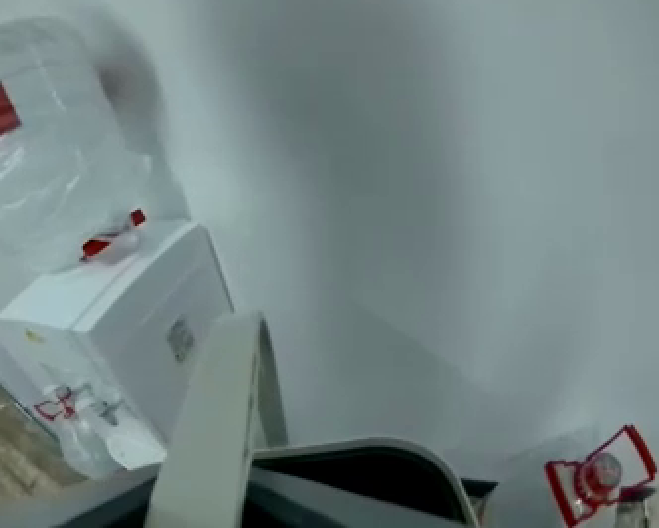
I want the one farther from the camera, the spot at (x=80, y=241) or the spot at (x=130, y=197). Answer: the spot at (x=130, y=197)
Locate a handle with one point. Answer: (x=207, y=451)
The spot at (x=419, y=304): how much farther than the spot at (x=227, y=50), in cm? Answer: 14.6 cm
